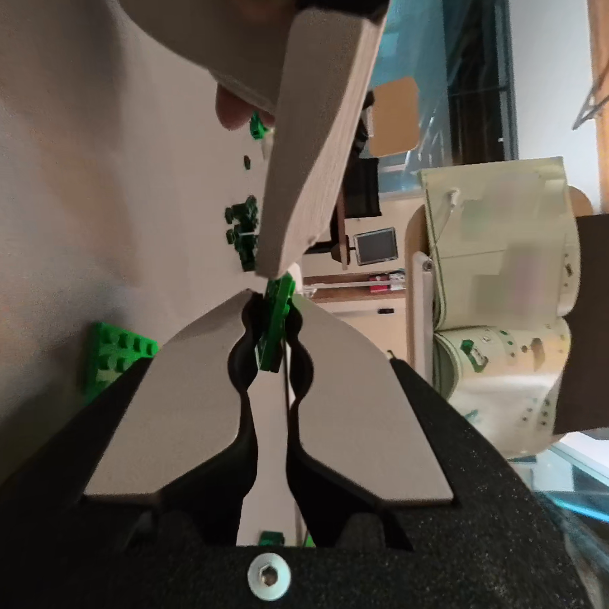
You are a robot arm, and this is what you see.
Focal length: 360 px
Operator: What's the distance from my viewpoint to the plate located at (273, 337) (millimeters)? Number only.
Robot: 116
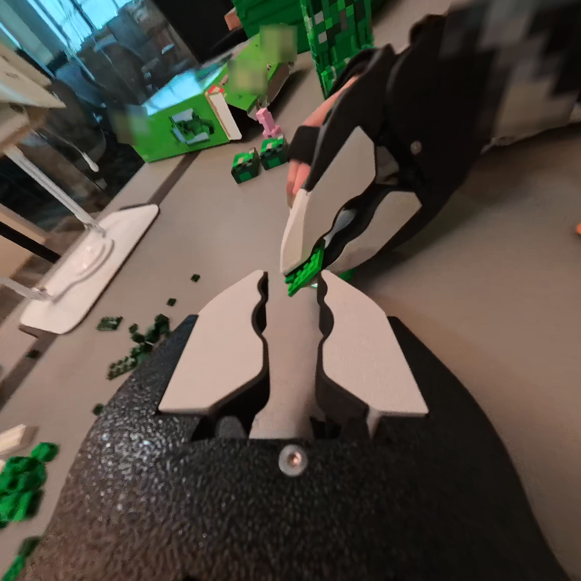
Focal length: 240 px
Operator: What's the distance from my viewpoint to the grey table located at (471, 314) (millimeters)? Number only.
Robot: 141
